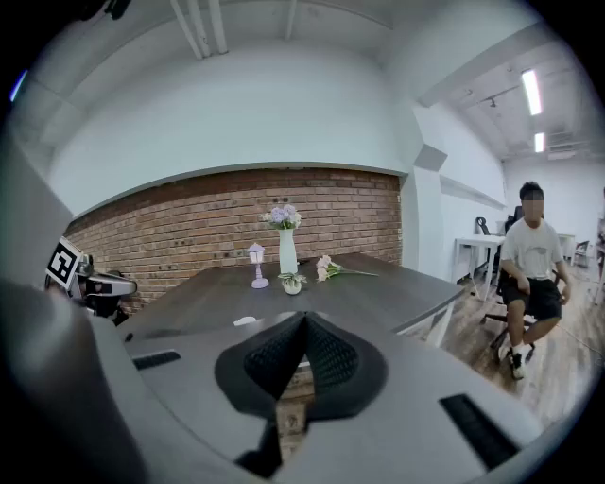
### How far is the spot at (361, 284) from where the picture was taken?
53.8 cm.

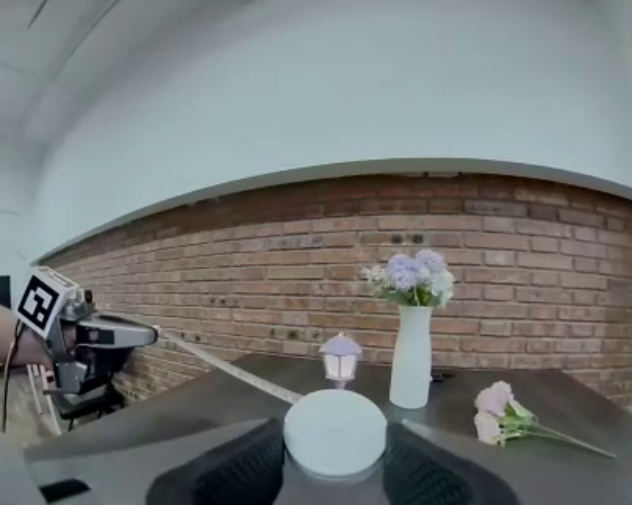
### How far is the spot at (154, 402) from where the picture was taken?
43.7 cm.

